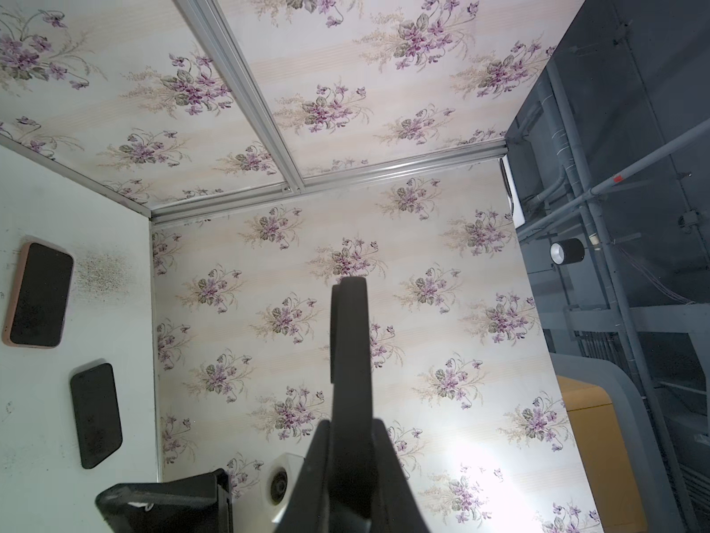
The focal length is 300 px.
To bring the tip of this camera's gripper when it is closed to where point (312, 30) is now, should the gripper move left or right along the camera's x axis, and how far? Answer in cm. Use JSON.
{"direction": "left", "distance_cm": 6.4}

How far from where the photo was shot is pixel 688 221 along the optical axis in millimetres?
2167

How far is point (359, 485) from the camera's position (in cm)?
6.6

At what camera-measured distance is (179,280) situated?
806 millimetres

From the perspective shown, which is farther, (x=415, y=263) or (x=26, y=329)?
(x=415, y=263)

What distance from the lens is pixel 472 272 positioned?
0.791 m

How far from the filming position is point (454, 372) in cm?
75.3

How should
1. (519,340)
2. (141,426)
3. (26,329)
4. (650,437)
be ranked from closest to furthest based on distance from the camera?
(26,329) < (141,426) < (519,340) < (650,437)

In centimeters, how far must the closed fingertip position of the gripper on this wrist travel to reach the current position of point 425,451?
74.5

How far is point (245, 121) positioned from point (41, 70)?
285mm

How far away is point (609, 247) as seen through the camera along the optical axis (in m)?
2.148

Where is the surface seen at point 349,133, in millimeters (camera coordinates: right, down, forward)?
(-15, -285, 677)

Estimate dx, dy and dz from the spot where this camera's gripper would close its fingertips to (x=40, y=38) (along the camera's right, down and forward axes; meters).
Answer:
(-0.403, -0.323, 0.278)

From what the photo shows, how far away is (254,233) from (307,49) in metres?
0.469

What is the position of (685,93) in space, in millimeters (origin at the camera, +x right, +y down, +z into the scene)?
(2309, -1131, 2103)

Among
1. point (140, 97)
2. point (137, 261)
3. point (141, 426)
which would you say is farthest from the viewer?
point (137, 261)

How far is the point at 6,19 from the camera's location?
1.132 ft

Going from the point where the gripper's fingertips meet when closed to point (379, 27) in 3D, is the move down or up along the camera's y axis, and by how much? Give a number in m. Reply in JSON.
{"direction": "up", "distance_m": 0.400}

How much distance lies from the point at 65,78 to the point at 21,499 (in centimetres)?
55.3

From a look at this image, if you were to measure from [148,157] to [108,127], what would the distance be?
9.8cm

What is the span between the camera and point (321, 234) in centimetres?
81.7

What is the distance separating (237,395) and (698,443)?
8.680 ft

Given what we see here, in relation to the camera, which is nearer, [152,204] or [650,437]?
[152,204]

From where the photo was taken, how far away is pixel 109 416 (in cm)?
54.4

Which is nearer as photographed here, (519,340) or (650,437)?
(519,340)

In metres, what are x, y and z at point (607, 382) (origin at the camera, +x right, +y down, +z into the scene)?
(1.680, 0.718, 2.016)

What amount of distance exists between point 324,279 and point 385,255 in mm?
175
